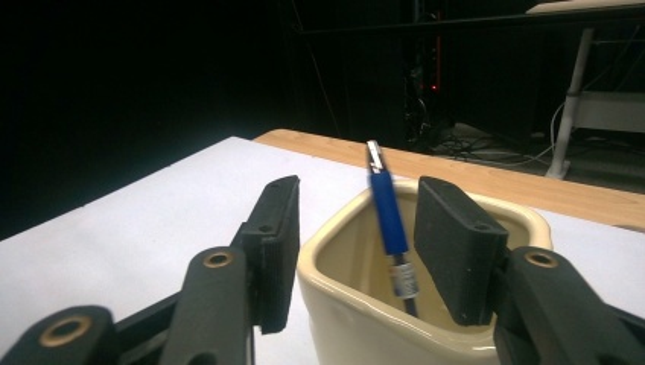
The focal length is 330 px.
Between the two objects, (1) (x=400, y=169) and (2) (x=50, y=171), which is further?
(2) (x=50, y=171)

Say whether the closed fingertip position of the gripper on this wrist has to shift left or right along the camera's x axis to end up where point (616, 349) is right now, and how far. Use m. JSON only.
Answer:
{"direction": "right", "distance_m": 0.032}

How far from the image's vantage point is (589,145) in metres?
1.664

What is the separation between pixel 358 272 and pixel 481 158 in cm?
175.9

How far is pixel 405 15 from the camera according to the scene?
179.3cm

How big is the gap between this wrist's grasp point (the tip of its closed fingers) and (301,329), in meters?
0.151

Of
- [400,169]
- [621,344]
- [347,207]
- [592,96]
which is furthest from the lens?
[592,96]

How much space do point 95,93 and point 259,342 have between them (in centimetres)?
106.3

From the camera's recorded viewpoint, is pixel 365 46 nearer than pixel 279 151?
No

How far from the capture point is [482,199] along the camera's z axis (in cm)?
14.6

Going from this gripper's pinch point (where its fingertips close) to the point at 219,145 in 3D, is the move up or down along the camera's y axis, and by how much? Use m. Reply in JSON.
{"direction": "up", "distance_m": 0.071}

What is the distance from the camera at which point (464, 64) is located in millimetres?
1771

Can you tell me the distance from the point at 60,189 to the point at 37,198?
0.185 feet

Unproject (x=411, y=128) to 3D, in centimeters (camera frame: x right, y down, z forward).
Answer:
(47.5, -28.8, 177.0)

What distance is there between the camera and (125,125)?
106.3 centimetres

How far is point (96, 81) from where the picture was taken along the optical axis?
3.224ft

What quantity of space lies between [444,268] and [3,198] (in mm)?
1180

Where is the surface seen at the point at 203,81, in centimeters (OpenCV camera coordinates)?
(-44.9, -37.9, 123.8)

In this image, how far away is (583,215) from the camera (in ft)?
1.015

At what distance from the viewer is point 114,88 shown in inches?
40.25

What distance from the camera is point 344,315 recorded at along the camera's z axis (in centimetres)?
11.1

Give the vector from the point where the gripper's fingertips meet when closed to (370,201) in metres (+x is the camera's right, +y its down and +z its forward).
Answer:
(0.015, 0.003, 0.050)

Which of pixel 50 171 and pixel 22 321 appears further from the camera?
pixel 50 171

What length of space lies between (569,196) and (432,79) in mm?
1789

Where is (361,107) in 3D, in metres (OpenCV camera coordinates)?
(0.184, -0.357, 1.574)

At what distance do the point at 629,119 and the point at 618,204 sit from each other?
1.296 metres

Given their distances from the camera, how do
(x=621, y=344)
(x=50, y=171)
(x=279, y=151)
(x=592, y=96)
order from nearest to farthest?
(x=621, y=344) < (x=279, y=151) < (x=50, y=171) < (x=592, y=96)
